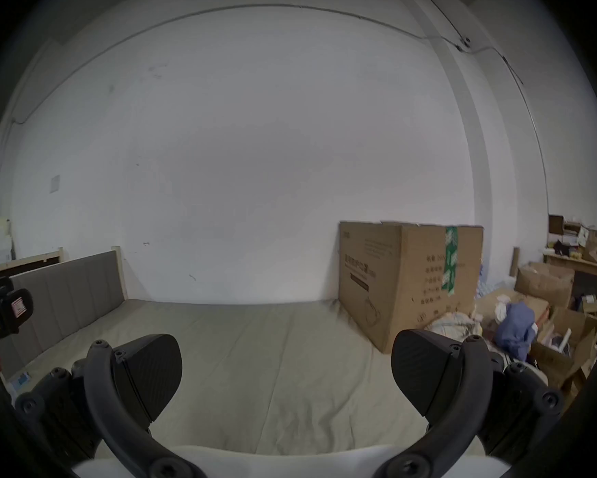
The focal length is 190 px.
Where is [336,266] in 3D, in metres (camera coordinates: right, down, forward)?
(0.244, 0.173, 1.207)

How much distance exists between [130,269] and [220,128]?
114.2cm

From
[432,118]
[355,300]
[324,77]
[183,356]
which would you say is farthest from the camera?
[432,118]

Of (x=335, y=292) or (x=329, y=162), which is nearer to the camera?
(x=329, y=162)

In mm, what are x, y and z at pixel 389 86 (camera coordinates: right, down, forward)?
(729, -1190, 1115)

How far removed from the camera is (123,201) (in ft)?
3.178

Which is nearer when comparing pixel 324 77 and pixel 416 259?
pixel 416 259

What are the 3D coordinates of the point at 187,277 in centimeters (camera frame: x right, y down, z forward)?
(-69.9, 24.4, 108.3)

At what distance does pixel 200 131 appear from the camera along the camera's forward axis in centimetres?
101.1

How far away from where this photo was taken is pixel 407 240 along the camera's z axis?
57.7 cm

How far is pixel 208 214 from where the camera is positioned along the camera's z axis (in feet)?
3.514

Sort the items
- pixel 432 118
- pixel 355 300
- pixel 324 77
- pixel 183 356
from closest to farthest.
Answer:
pixel 183 356
pixel 355 300
pixel 324 77
pixel 432 118

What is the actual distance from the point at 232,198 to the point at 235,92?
2.446 feet

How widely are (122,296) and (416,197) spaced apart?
2.225 m

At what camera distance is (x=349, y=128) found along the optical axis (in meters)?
1.123

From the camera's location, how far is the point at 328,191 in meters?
1.151

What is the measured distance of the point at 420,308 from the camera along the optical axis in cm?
61.3

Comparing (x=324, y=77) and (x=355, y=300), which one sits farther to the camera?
(x=324, y=77)

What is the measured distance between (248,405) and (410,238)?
2.331 feet

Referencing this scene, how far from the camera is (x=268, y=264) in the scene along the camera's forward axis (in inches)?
45.13

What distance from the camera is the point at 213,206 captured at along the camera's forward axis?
42.19 inches

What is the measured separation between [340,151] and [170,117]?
118.3 cm

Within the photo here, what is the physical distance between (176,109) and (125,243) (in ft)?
3.275
